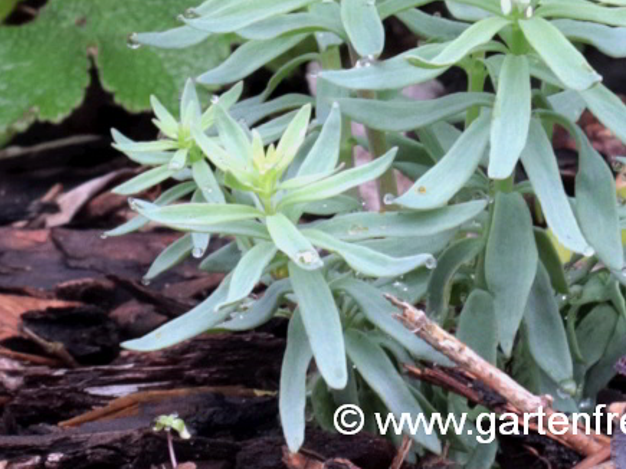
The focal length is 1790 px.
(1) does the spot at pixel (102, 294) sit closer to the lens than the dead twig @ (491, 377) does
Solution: no
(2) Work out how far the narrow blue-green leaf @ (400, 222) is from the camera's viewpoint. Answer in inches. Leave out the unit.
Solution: 14.0
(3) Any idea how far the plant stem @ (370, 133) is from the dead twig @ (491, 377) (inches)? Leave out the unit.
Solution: 2.5
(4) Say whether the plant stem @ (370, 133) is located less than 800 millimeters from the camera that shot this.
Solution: yes
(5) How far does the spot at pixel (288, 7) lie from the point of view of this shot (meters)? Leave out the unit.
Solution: 0.362
